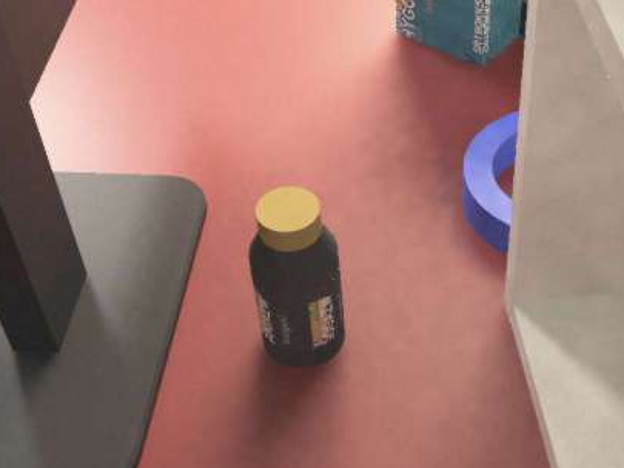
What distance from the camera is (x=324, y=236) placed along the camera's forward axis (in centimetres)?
52.4

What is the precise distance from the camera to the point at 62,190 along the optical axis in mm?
659

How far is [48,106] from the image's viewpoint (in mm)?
731

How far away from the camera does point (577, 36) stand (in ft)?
1.472

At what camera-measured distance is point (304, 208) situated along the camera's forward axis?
514 mm

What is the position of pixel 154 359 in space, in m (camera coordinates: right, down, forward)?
(-0.080, 0.064, 0.565)

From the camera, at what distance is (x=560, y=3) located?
0.437 meters

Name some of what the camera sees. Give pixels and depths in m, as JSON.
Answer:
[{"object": "bottle", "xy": [296, 279], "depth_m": 0.519}]

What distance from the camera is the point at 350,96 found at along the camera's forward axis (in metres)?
0.717

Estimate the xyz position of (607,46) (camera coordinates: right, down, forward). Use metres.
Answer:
(0.094, -0.059, 0.350)

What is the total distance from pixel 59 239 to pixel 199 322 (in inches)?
3.36

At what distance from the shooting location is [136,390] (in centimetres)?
55.2
